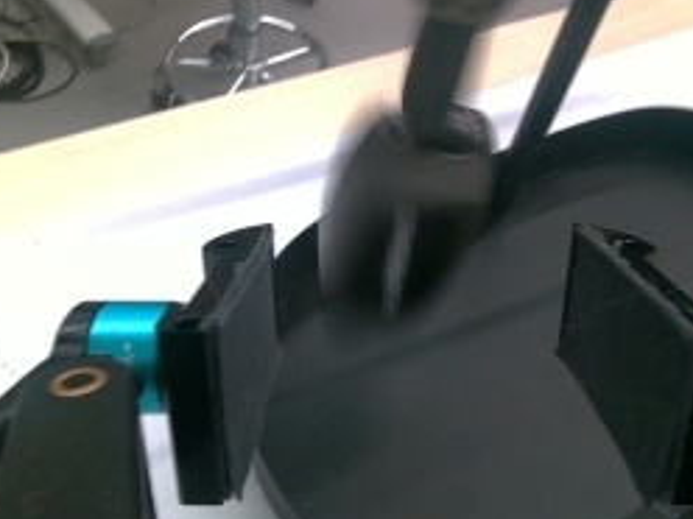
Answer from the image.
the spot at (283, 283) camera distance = 228 mm.
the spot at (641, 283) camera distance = 88 mm.
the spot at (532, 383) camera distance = 231 mm.
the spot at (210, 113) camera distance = 326 mm.
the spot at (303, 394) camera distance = 218 mm.
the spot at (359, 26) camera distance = 1547 mm.
